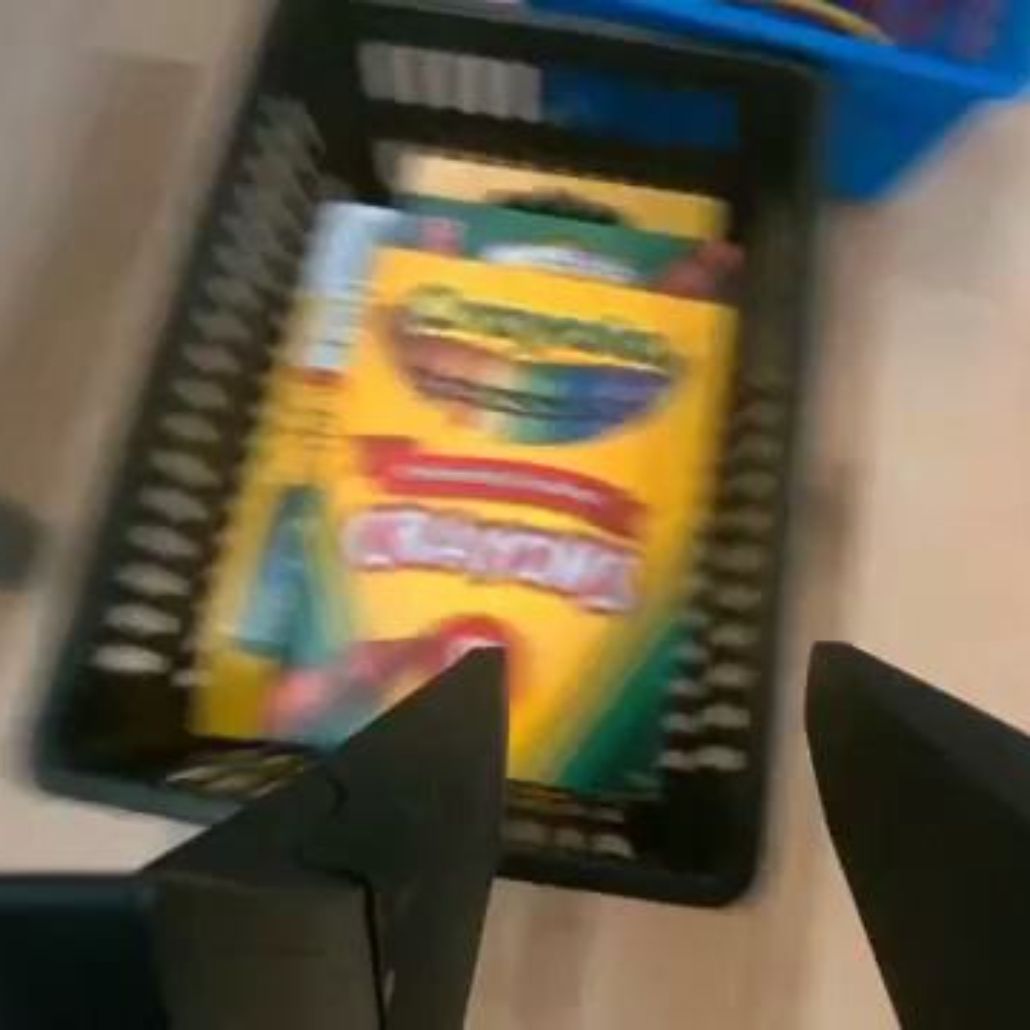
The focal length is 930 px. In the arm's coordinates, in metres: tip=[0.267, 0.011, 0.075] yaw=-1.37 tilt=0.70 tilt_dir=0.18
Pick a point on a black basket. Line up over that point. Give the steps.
Black basket: pixel (384, 75)
Spot straight below the gripper: (638, 746)
Error right in the picture ≈ -0.051 m
Error up in the picture ≈ 0.133 m
Picture right, in the arm's axes = (cos(yaw), sin(yaw)) = (cos(-1.37), sin(-1.37)) = (0.199, -0.980)
Picture up, in the arm's axes = (-sin(yaw), cos(yaw)) = (0.980, 0.199)
Move = error right × picture right + error up × picture up = -0.051 × (0.199, -0.980) + 0.133 × (0.980, 0.199) = (0.120, 0.076) m
Target = tip + move = (0.267, 0.011) + (0.120, 0.076) = (0.387, 0.087) m
Distance to move = √(0.120² + 0.076²) = 0.142 m
Lined up already (within 0.02 m)? 0.142 ≥ 0.02, so no
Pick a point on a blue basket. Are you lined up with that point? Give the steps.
Blue basket: pixel (911, 87)
Spot straight below the gripper: (638, 746)
Error right in the picture ≈ 0.053 m
Error up in the picture ≈ 0.120 m
Picture right, in the arm's axes = (cos(yaw), sin(yaw)) = (cos(-1.37), sin(-1.37)) = (0.199, -0.980)
Picture up, in the arm's axes = (-sin(yaw), cos(yaw)) = (0.980, 0.199)
Move = error right × picture right + error up × picture up = 0.053 × (0.199, -0.980) + 0.120 × (0.980, 0.199) = (0.128, -0.028) m
Target = tip + move = (0.267, 0.011) + (0.128, -0.028) = (0.395, -0.017) m
Distance to move = √(0.128² + (-0.028)²) = 0.131 m
Lined up (within 0.02 m)? 0.131 ≥ 0.02, so no
